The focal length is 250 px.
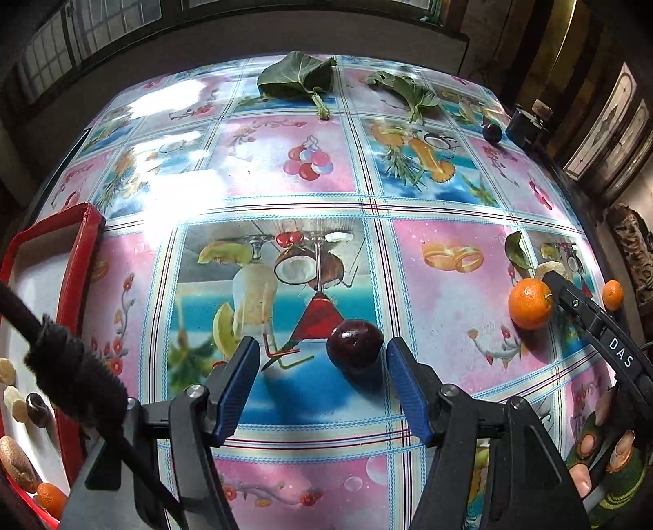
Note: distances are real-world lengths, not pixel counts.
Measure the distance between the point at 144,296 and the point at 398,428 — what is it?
0.581 ft

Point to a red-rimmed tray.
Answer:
[84,245]

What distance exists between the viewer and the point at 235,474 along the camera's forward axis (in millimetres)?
97

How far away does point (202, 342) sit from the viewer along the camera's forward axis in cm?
12.9

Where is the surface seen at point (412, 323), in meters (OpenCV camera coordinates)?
(0.053, 0.029, 0.142)

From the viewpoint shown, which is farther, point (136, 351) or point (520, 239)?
point (520, 239)

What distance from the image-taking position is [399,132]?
233 mm

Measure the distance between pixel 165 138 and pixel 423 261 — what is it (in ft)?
0.972

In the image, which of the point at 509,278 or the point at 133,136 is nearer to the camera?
the point at 509,278

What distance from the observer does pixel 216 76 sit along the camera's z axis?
27.9 cm

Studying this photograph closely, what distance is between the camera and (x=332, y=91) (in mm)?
271

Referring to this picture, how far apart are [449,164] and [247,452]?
0.289 m

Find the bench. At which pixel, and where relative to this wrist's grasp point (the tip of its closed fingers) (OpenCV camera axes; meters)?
(310, 163), offset (-0.011, -0.128, 0.065)

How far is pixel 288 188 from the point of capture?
18.1 centimetres

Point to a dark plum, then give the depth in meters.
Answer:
(354,343), 0.113 meters

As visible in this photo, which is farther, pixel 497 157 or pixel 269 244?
pixel 497 157

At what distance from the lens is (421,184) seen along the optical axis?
195 mm

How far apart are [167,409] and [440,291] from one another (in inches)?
6.32

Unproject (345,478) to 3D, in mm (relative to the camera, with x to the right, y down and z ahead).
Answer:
(12, 108, 101)

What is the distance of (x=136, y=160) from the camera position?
0.655ft
